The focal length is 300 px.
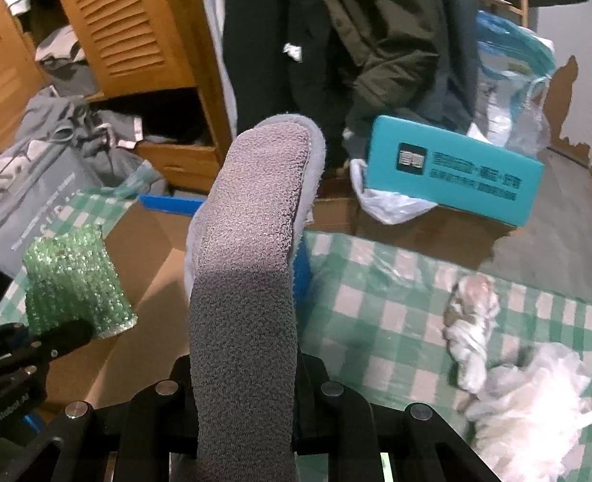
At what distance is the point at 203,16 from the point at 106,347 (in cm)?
75.8

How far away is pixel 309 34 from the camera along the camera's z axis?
45.0 cm

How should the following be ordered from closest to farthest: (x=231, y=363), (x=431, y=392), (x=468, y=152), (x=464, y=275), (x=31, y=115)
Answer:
1. (x=231, y=363)
2. (x=431, y=392)
3. (x=464, y=275)
4. (x=468, y=152)
5. (x=31, y=115)

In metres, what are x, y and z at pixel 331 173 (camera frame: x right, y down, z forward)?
(0.108, -0.199, 0.869)

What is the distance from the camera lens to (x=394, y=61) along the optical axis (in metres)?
0.397

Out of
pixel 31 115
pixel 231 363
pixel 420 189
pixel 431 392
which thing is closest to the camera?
pixel 231 363

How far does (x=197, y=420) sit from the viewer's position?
0.066m

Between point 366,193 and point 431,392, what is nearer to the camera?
point 431,392

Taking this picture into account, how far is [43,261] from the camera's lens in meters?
0.156

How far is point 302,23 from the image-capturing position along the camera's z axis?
443mm

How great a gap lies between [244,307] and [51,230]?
634mm

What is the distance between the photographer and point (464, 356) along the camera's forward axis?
277 millimetres

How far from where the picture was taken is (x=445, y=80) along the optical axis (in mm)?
422

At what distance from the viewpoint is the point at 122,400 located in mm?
279

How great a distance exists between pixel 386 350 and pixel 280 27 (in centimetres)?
54.9

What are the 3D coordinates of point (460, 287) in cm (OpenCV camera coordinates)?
(20.0, 5.1, 31.6)

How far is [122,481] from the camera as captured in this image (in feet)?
0.124

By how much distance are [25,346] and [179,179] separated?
944 mm

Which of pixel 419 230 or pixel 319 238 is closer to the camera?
pixel 319 238

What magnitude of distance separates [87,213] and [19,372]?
51.2cm

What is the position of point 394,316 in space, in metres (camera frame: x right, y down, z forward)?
(0.119, 0.087, 0.334)

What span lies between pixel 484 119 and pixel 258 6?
452 millimetres

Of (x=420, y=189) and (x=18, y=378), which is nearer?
(x=18, y=378)
